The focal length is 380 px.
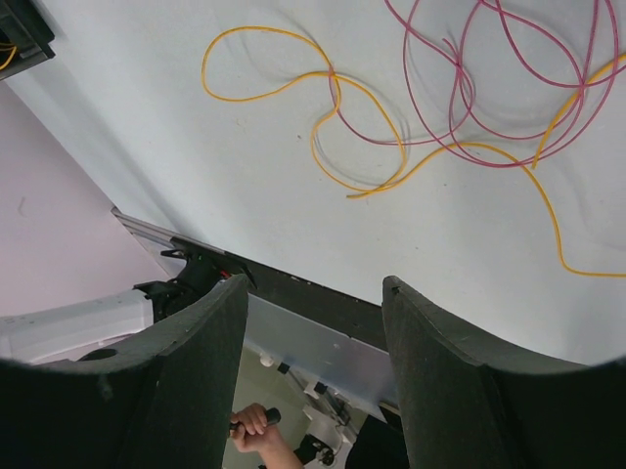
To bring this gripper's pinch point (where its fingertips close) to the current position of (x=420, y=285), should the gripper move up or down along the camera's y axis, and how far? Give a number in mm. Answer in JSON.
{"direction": "down", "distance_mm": 34}

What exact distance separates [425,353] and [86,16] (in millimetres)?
429

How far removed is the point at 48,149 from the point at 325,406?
0.910 m

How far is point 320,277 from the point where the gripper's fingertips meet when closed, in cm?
36.1

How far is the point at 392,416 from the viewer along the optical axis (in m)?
0.800

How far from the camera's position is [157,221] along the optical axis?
2.324 feet

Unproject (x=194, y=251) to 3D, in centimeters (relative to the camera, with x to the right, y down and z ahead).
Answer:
(-22.1, 2.7, 68.6)

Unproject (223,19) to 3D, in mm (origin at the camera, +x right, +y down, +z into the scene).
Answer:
(-67, -156, 271)

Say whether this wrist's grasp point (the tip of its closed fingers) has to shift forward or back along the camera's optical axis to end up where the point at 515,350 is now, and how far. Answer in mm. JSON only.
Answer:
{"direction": "back", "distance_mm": 72}

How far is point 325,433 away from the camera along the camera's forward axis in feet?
3.739

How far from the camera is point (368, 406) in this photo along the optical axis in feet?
2.917

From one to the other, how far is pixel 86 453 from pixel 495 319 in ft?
1.235

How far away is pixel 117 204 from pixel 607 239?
796mm

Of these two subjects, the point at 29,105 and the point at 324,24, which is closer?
the point at 324,24

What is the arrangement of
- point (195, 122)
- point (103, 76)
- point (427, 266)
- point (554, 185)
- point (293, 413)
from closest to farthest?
point (554, 185), point (427, 266), point (195, 122), point (103, 76), point (293, 413)

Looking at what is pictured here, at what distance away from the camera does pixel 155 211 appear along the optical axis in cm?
67.4

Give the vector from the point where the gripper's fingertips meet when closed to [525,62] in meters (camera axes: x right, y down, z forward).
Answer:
(0.105, -0.104, 0.040)

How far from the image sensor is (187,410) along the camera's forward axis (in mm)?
81

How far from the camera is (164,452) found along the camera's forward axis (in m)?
0.072

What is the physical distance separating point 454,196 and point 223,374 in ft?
0.735

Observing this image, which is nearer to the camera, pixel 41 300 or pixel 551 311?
pixel 551 311

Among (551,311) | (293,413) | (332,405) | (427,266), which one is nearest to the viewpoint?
(551,311)

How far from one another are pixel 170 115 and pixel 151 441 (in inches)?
15.76

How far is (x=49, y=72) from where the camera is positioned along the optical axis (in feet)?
1.597

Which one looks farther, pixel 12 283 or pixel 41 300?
pixel 41 300

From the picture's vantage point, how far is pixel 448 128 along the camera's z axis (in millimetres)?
241

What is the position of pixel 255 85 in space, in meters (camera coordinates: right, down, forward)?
(-0.049, -0.121, 0.304)
